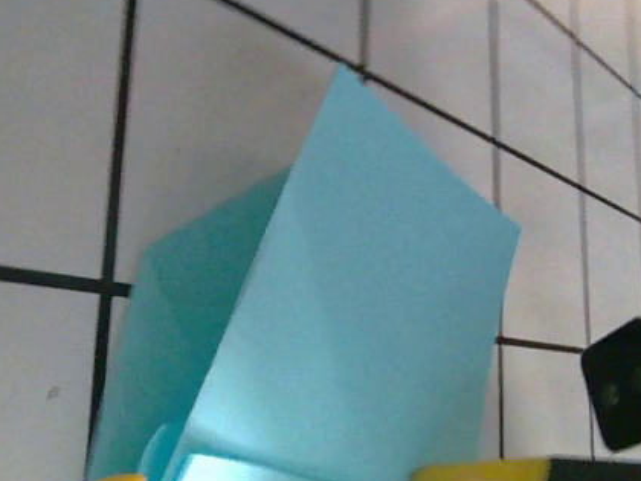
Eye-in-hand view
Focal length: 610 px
Estimate the distance between the camera and the point at (x=463, y=439).
A) 4.5 in
B) 7.4 in

B)

How distant is the point at (x=571, y=22) from the point at (x=138, y=330)?
A) 6.6 in
B) 14.3 in
C) 66.8 in
D) 30.9 in

B)

please estimate depth for the point at (x=576, y=168)
A) 15.0 in
B) 31.2 in
C) 7.3 in

A)

Quick one: depth of the point at (x=267, y=9)?
A) 34.0 in
B) 8.5 in
C) 21.4 in
D) 13.5 in

B)

From where this photo was taken, how far away is the point at (x=138, y=330)?
A) 6.4 in
B) 12.4 in
C) 24.2 in
D) 3.3 in

A)

Need depth of the point at (x=571, y=22) from the camera.
A) 7.6 in
B) 16.0 in
C) 11.0 in

B)

